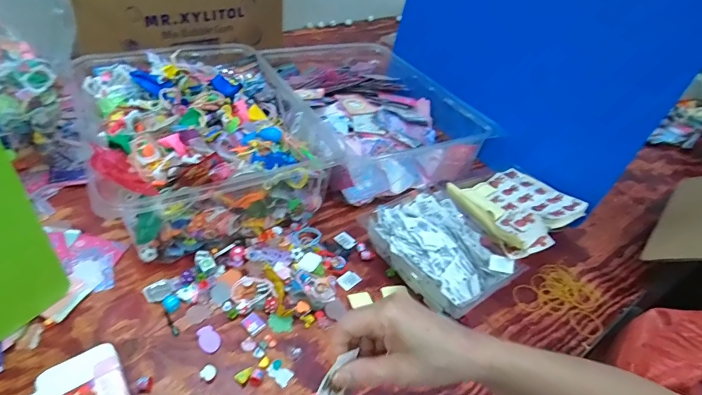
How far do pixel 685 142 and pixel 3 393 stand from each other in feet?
4.660

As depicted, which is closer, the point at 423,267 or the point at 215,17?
the point at 423,267

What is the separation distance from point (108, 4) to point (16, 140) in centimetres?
36.3

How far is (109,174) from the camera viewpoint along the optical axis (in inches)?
18.27

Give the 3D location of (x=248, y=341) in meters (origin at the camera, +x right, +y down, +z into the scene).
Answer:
(-0.129, 0.180, 0.495)

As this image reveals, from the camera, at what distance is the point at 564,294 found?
63.5cm

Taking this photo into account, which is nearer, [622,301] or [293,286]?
[293,286]

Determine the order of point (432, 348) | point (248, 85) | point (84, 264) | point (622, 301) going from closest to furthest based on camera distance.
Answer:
point (432, 348) < point (84, 264) < point (622, 301) < point (248, 85)

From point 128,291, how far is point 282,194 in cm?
24.7

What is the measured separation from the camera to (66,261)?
541mm

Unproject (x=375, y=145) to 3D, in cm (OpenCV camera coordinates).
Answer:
(4.8, -10.2, 78.4)

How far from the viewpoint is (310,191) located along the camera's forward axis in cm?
63.2

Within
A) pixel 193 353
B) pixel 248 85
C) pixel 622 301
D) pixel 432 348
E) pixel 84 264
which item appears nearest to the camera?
pixel 432 348

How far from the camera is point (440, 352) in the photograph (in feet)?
1.049

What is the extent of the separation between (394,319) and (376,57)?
787 millimetres

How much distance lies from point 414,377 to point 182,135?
422 mm

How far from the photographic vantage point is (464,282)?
1.819ft

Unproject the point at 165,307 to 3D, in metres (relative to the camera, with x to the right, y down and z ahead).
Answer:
(-0.241, 0.143, 0.506)

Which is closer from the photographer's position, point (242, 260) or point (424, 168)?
point (242, 260)

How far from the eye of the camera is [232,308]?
524 mm

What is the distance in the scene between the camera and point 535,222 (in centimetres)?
62.7

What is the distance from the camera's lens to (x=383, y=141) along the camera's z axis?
2.596ft

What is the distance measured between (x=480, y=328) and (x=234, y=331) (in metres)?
0.333
